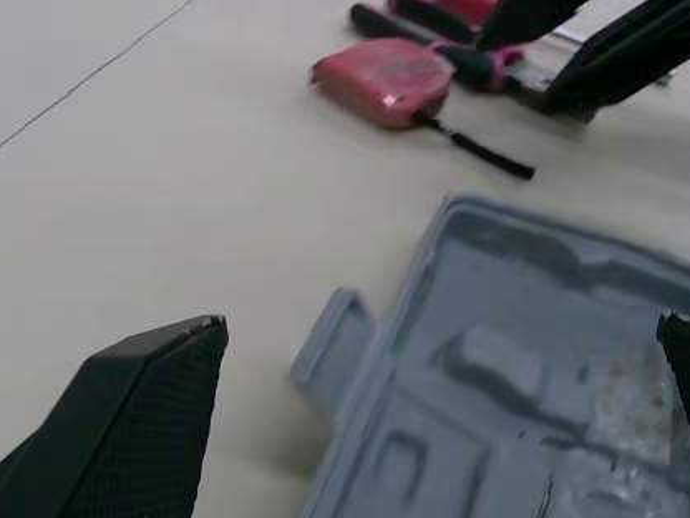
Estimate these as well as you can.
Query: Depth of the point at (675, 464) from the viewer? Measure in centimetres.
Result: 19.4 centimetres
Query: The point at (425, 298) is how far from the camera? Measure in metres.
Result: 0.232 metres
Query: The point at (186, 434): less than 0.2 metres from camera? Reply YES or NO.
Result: YES
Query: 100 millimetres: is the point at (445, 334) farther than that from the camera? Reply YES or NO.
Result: YES
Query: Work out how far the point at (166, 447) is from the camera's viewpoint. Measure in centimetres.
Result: 7.9 centimetres
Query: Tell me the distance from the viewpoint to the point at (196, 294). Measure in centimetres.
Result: 24.1 centimetres
